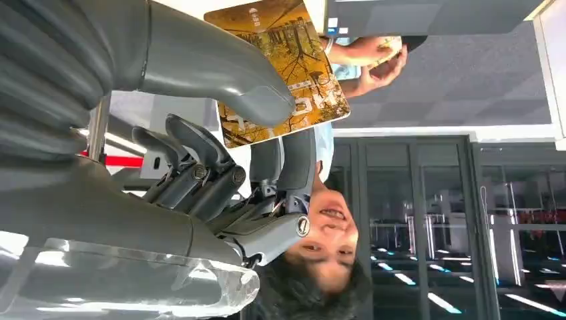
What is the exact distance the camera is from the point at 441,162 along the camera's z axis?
137.49 inches

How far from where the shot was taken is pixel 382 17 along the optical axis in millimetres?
532

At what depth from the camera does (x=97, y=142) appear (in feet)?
4.366

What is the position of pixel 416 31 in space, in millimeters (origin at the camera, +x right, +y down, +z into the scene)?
(263, -259, 565)

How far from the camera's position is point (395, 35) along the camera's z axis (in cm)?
58.1

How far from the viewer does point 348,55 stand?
2.057ft

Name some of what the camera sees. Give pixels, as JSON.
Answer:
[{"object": "golden-yellow card", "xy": [283, 67]}]

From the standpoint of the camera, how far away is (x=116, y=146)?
3117mm

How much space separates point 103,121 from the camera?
1.364m

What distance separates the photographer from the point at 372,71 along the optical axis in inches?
29.44
